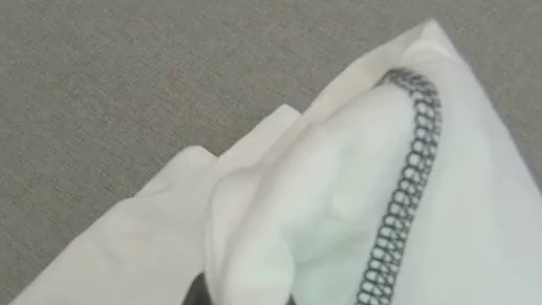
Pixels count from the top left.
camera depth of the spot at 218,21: 296 millimeters.
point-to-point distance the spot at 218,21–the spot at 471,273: 214 millimeters.
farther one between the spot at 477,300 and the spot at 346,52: The spot at 346,52.
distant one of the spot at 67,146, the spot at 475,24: The spot at 475,24.
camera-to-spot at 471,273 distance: 121 millimeters.
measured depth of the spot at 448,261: 119 millimeters.
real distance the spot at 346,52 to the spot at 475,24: 74 millimeters.
